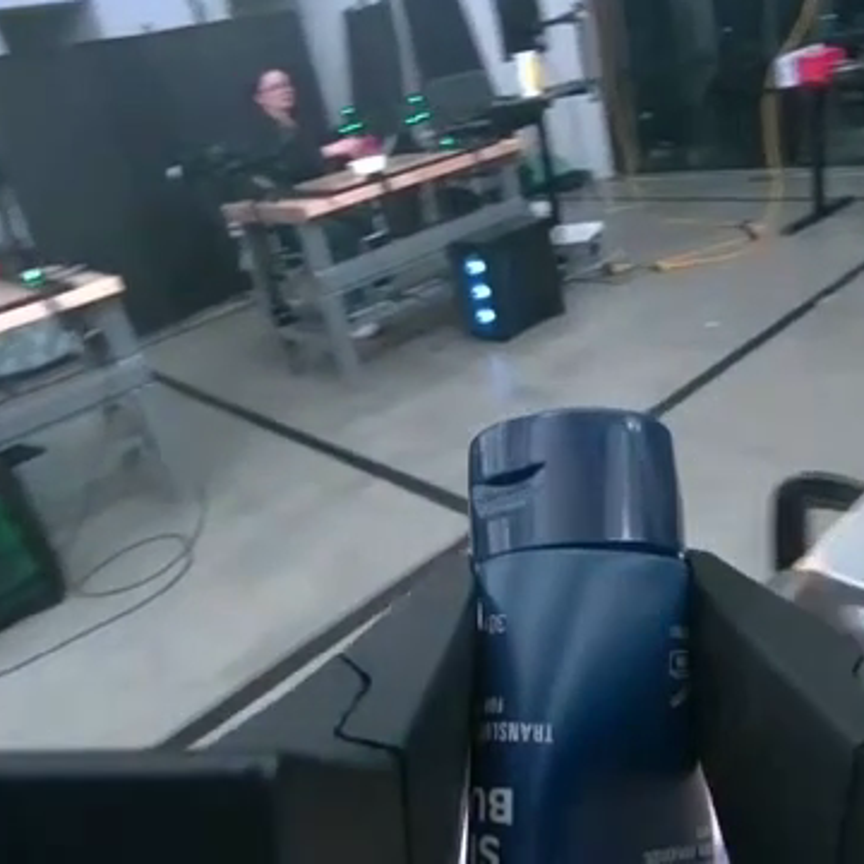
Which way in the image, up or down, should the robot move the dark navy mini tube at (589, 795) to put it at the round dark blue cap at (572, 469)?
Up.
if the fingers only open to 4 centimetres, is the round dark blue cap at (572, 469) too wide for them?
No.
